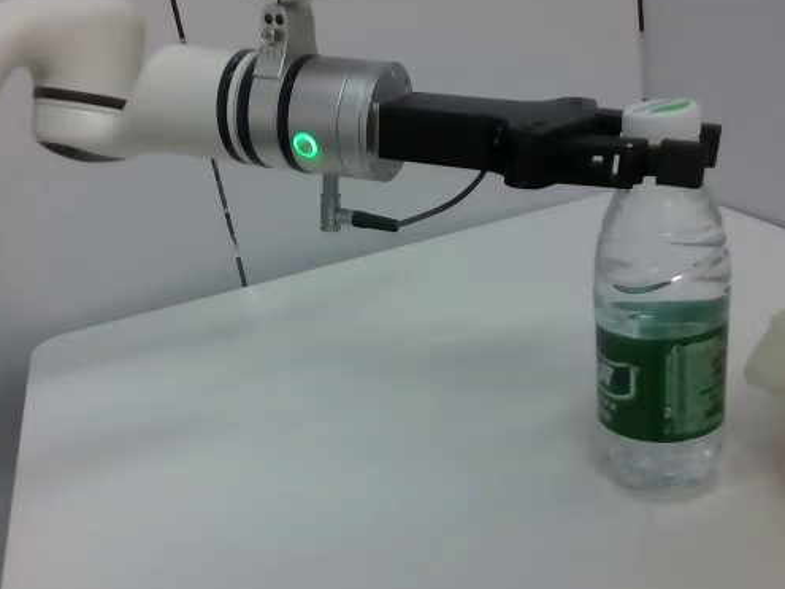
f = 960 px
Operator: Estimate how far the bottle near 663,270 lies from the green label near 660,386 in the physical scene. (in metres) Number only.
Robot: 0.055
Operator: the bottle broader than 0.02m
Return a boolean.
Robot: True
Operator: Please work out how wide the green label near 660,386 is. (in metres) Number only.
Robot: 0.057
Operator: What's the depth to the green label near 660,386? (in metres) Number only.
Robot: 0.446
